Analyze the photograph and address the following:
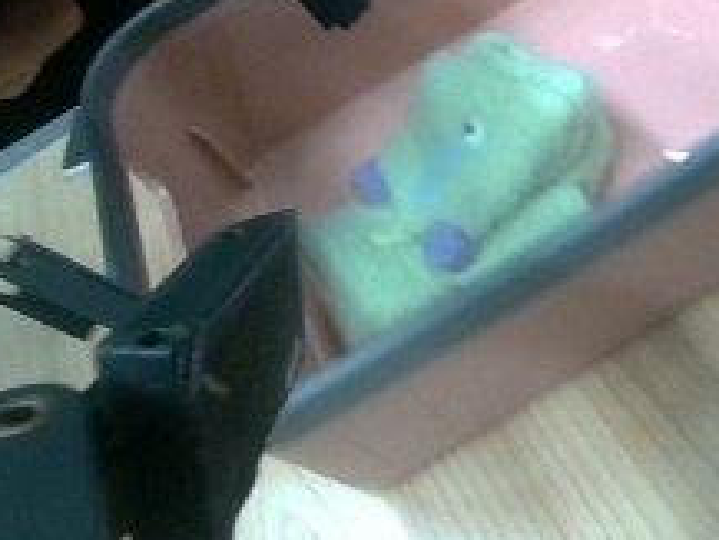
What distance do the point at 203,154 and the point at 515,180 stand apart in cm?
15.3

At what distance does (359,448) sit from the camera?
0.209m

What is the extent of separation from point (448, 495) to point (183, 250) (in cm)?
12.6

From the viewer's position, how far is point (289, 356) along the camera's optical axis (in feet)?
0.317

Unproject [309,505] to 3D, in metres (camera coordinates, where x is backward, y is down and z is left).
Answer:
(-0.255, 0.080, 0.016)

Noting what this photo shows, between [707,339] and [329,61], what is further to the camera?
[329,61]

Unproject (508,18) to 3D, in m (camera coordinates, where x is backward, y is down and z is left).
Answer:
(-0.327, -0.119, -0.070)

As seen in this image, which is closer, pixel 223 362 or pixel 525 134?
pixel 223 362

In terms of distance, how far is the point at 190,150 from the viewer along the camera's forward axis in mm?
314

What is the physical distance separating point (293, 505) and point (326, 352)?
54 mm

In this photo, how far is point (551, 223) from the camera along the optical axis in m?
0.222

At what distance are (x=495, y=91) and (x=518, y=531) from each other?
0.465 ft

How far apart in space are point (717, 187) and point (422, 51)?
0.200 m

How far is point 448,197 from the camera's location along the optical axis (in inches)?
9.25

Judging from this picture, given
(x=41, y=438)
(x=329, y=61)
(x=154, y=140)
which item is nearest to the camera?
(x=41, y=438)

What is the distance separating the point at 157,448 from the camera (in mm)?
71

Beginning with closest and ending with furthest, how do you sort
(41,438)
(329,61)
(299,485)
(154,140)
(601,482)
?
(41,438) → (601,482) → (299,485) → (154,140) → (329,61)

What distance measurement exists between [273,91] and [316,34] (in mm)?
32

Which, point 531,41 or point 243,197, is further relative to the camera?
point 243,197

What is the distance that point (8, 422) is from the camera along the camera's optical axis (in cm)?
7.1

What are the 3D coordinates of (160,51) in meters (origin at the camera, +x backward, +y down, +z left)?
(-0.297, -0.088, 0.078)

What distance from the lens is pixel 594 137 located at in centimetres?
23.0

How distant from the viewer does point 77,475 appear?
6.2 centimetres
